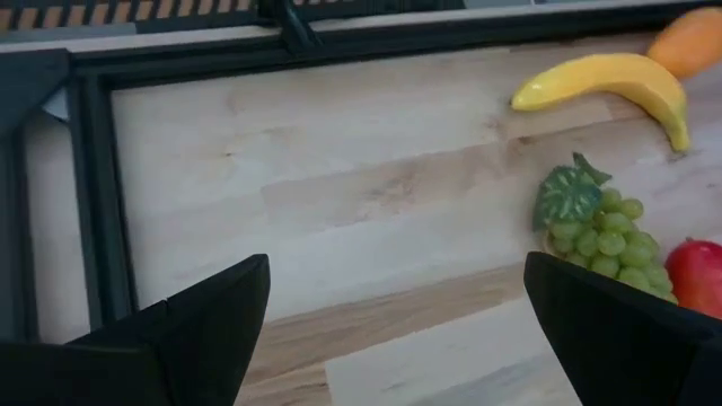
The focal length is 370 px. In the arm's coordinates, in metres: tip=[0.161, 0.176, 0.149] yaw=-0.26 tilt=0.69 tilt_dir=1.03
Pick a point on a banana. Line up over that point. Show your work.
Banana: pixel (627, 74)
Where the gripper would land: (327, 302)
Gap right in the image ≈ 0.269 m
Gap up in the image ≈ 0.206 m
Image right, in the arm's axes = (cos(yaw), sin(yaw)) = (cos(-0.26), sin(-0.26)) = (0.966, -0.257)
Image up, in the arm's axes = (-sin(yaw), cos(yaw)) = (0.257, 0.966)
Move = gap right × image right + gap up × image up = 0.269 × (0.966, -0.257) + 0.206 × (0.257, 0.966) = (0.313, 0.130) m
New position = tip + move = (0.161, 0.176) + (0.313, 0.130) = (0.474, 0.306) m
Length of the move = √(0.313² + 0.130²) = 0.339 m
Lined up already (within 0.02 m)? 0.339 ≥ 0.02, so no
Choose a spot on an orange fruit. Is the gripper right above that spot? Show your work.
Orange fruit: pixel (685, 50)
Where the gripper would land: (327, 302)
Gap right in the image ≈ 0.336 m
Gap up in the image ≈ 0.239 m
Image right, in the arm's axes = (cos(yaw), sin(yaw)) = (cos(-0.26), sin(-0.26)) = (0.966, -0.257)
Image up, in the arm's axes = (-sin(yaw), cos(yaw)) = (0.257, 0.966)
Move = gap right × image right + gap up × image up = 0.336 × (0.966, -0.257) + 0.239 × (0.257, 0.966) = (0.386, 0.145) m
New position = tip + move = (0.161, 0.176) + (0.386, 0.145) = (0.547, 0.321) m
Length of the move = √(0.386² + 0.145²) = 0.412 m
Lined up (within 0.02 m)? 0.412 ≥ 0.02, so no
